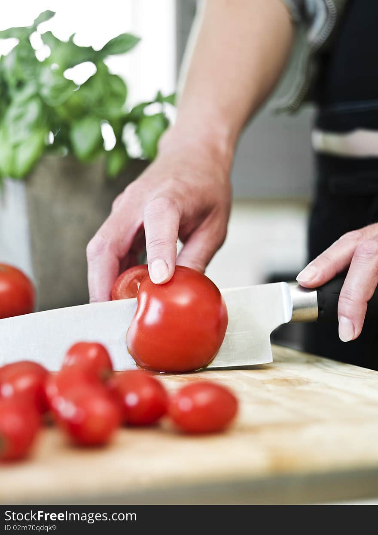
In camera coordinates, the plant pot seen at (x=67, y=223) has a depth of 86.0cm.
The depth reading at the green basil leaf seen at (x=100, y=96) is 87.9cm.
